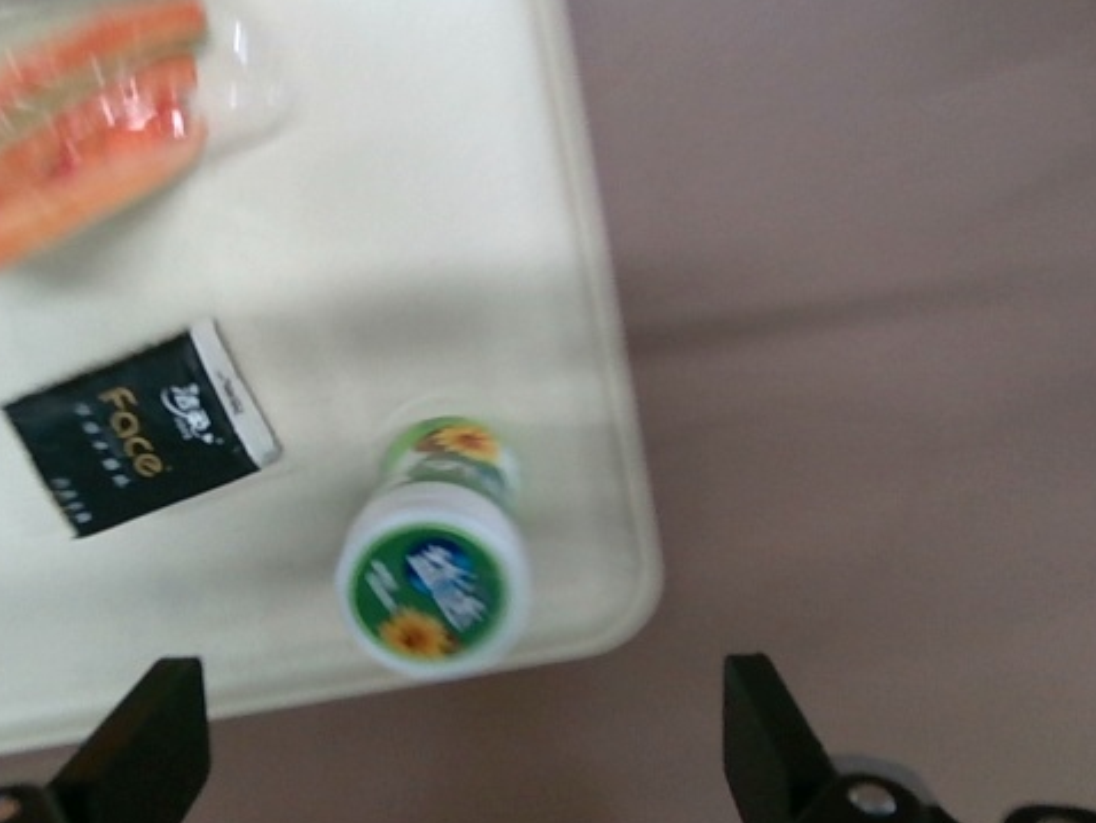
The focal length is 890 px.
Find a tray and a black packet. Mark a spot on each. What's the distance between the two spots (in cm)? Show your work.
Tray: at (397, 262), depth ≈ 30.7 cm
Black packet: at (147, 429), depth ≈ 29.4 cm
Offset across the image ≈ 10.0 cm
Depth offset = 30.7 - 29.4 = 1.3 cm
Distance = √(offset across the image² + depth offset²) = √(10.0² + 1.3²) = 10.1 cm
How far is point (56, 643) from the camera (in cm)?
34.7
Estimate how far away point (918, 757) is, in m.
0.364
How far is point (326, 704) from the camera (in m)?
0.357
